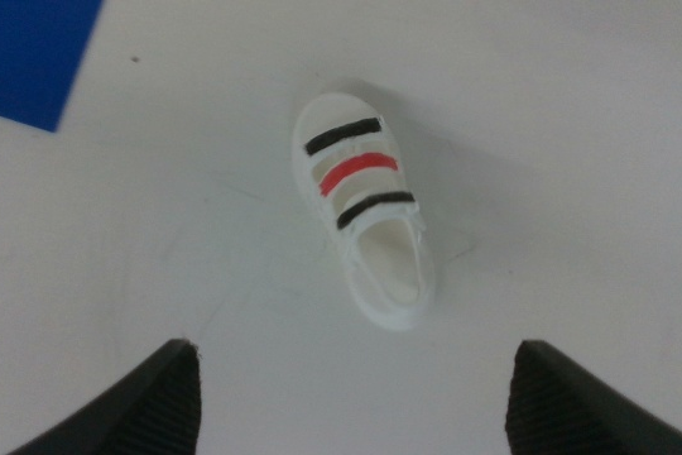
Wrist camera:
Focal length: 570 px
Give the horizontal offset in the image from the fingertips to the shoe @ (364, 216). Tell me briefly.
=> Looks like 1.0cm right.
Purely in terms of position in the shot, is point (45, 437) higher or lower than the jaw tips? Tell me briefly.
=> Point (45, 437) is lower in the shot.
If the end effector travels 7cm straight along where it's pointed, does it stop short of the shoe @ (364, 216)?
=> yes
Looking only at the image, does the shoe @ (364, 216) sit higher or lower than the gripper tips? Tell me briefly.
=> The shoe @ (364, 216) is higher in the image.
